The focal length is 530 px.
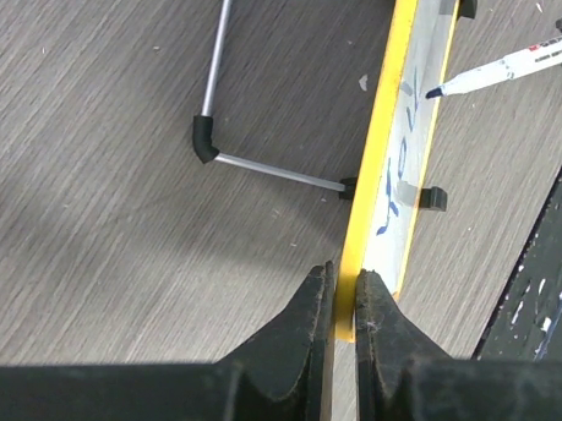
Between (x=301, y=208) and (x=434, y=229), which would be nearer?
(x=301, y=208)

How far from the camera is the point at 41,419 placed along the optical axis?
1.36 inches

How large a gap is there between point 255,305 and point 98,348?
88mm

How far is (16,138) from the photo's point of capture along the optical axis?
275 mm

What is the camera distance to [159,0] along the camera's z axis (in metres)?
0.298

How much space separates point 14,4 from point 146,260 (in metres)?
0.141

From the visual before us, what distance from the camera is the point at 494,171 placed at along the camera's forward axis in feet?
1.292

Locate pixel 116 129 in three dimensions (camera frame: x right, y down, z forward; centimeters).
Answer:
(-8.5, -4.3, 29.2)

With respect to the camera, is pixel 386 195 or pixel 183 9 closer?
pixel 386 195

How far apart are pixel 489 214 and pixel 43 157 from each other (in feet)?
0.990

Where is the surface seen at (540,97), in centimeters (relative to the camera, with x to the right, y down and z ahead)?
(21.3, -9.3, 41.1)

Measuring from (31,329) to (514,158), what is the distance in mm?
348

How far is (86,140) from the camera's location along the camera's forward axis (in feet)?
0.939

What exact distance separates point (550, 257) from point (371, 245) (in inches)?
13.48

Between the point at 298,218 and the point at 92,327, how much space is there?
5.10 inches

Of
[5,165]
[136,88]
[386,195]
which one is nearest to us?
[386,195]

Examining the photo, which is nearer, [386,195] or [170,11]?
[386,195]

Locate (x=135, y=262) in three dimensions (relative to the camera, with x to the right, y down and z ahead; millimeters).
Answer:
(-77, 28, 297)

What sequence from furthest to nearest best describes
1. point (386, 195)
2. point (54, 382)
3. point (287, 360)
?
point (386, 195)
point (287, 360)
point (54, 382)

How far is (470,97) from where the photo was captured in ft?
1.254

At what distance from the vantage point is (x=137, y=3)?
0.294 m

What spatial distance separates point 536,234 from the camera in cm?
41.3

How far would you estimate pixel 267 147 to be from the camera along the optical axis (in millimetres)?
323
